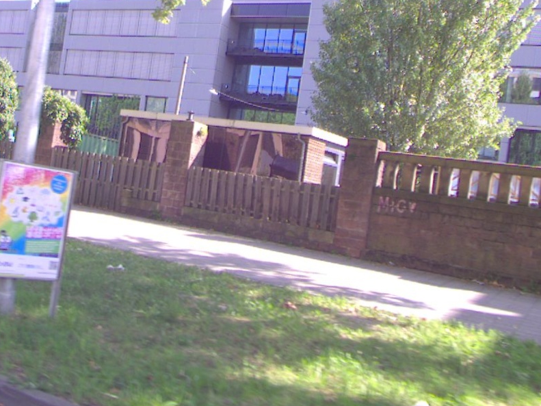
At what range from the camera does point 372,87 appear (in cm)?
2521

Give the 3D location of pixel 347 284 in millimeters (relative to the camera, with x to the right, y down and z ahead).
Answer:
(1167, 1213, 10909)

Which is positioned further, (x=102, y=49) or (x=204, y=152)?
(x=102, y=49)

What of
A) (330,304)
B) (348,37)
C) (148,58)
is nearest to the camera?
(330,304)

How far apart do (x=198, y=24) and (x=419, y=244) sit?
150 feet

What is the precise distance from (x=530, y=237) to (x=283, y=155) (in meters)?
6.04

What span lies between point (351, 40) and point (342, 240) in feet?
47.0

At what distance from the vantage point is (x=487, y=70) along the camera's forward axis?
1084 inches

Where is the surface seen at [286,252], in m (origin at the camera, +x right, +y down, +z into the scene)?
(0.31, 0.99, 14.16)

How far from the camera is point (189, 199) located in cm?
1705

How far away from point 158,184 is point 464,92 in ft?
43.3

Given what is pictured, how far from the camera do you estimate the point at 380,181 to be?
1575 cm

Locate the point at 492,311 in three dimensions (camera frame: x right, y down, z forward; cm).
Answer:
(319, 151, 1049)

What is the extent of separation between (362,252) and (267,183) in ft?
8.98

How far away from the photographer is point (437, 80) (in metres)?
25.9

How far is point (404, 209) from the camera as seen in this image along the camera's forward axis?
1501 centimetres

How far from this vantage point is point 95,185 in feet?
59.9

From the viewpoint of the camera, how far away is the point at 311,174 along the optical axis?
57.5 ft

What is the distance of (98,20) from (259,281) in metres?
56.6

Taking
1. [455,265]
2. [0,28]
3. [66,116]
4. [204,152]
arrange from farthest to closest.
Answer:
[0,28] → [66,116] → [204,152] → [455,265]

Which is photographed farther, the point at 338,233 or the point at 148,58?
the point at 148,58

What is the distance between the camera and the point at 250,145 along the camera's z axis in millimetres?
17822

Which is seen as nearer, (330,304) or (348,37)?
(330,304)
